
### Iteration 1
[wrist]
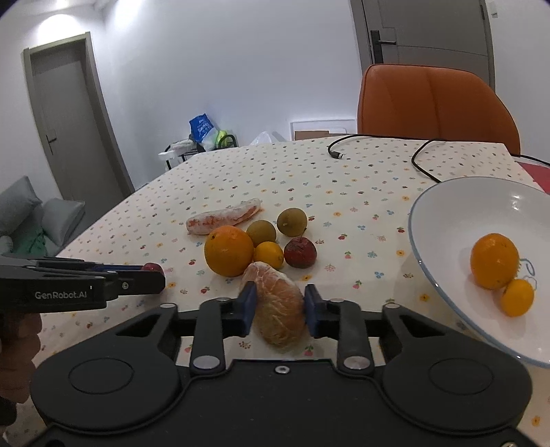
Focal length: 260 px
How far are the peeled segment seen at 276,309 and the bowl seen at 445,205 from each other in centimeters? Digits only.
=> 17.1
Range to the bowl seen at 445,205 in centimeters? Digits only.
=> 19.1
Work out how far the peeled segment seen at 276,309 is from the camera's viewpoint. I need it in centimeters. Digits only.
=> 12.4

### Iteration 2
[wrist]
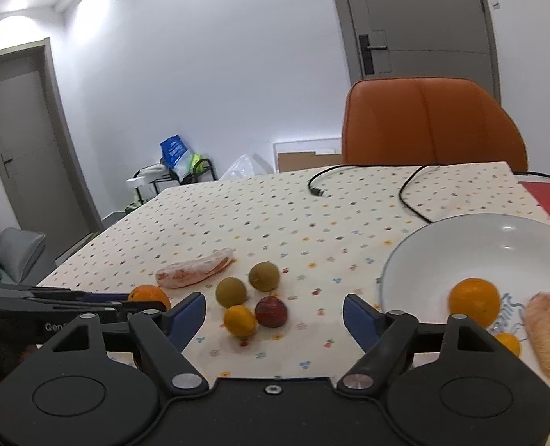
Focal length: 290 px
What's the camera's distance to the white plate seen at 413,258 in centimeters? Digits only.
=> 20.7
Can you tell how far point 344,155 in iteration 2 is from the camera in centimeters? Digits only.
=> 52.5

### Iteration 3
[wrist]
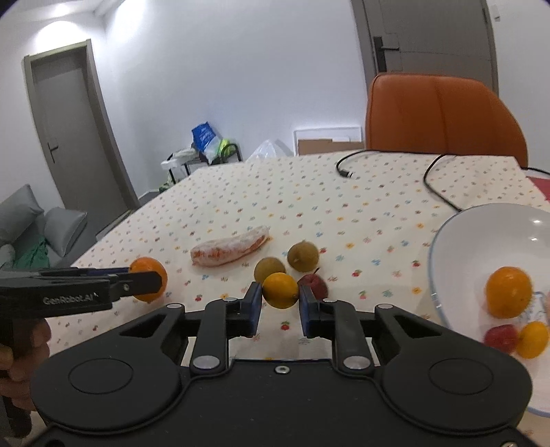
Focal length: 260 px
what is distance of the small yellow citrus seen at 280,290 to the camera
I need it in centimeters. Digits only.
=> 13.0
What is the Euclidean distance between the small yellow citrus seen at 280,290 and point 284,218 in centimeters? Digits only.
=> 18.9
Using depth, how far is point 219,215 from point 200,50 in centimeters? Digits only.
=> 186.0

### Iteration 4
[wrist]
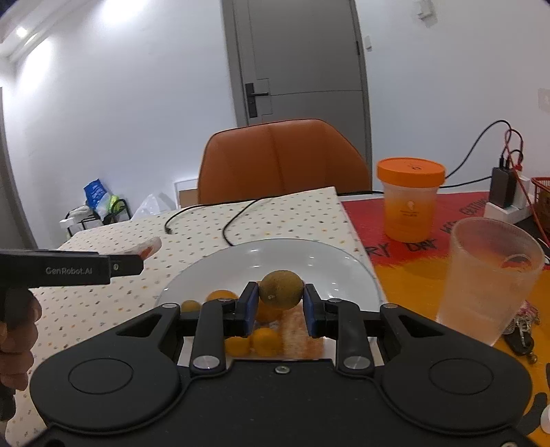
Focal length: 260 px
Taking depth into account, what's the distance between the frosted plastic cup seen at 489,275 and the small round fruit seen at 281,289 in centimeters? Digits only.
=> 13.6
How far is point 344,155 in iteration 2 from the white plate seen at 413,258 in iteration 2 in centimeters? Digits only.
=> 35.4
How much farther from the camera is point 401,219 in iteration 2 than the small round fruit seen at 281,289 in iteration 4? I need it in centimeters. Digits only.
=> 19.1
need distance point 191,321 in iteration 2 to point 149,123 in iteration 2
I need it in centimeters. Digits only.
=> 225.3
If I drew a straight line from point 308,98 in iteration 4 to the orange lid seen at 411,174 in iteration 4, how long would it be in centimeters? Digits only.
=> 144.9
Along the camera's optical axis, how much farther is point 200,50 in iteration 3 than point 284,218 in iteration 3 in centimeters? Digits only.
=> 123.0
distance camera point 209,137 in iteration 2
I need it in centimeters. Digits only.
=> 191.4
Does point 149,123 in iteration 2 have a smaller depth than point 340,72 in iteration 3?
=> No.
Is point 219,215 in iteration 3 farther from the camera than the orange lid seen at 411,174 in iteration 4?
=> Yes.
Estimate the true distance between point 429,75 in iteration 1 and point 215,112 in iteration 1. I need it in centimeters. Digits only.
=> 170.1
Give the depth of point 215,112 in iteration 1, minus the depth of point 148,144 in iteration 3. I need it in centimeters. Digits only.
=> -39.7
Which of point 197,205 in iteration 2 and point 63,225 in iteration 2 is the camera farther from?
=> point 63,225 in iteration 2
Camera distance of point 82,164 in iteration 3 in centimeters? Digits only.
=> 192.6
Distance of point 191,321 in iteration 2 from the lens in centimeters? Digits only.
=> 11.3
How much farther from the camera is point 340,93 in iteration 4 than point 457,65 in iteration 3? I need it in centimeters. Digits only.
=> 47.3
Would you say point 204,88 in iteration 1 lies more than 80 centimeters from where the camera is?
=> Yes.
